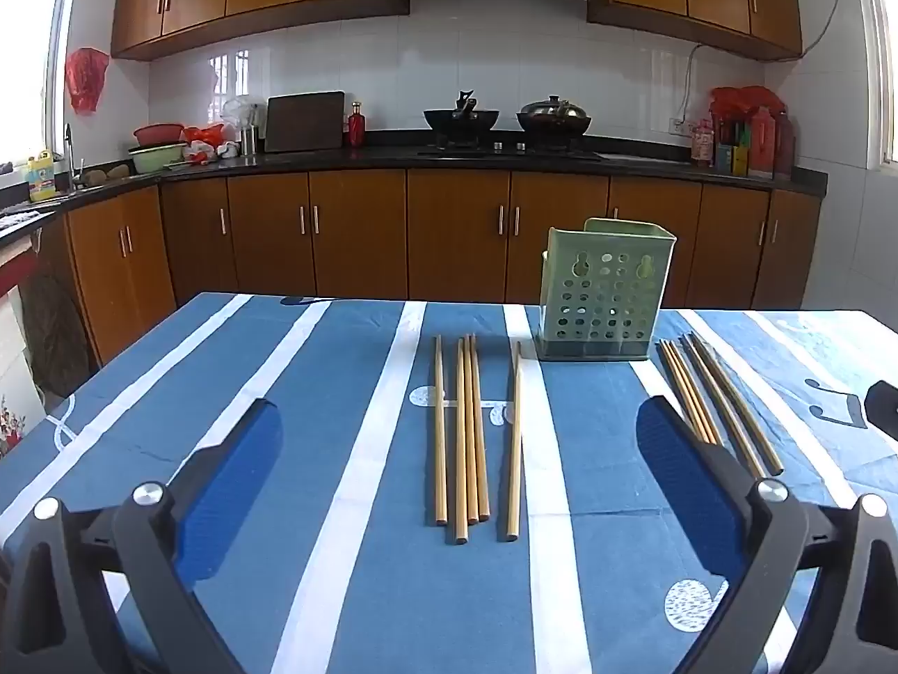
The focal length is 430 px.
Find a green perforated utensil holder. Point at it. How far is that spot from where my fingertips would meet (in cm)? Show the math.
Where the fingertips would meet: pixel (461, 396), depth: about 13.1 cm
Green perforated utensil holder: pixel (604, 274), depth: about 39.9 cm
Forward = object depth - fingertip depth = 39.9 - 13.1 = 26.8 cm
Right of the fingertips: about 13.8 cm
Down from the fingertips: about -4.4 cm
Total distance = sqrt(forward^2 + right^2 + down^2) = sqrt(26.8^2 + 13.8^2 + (-4.4)^2) = 30.5 cm
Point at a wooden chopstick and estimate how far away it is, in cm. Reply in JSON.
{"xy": [476, 397], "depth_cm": 36.7}
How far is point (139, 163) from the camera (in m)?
1.661
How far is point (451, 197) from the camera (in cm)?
149.6
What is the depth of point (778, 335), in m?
0.484
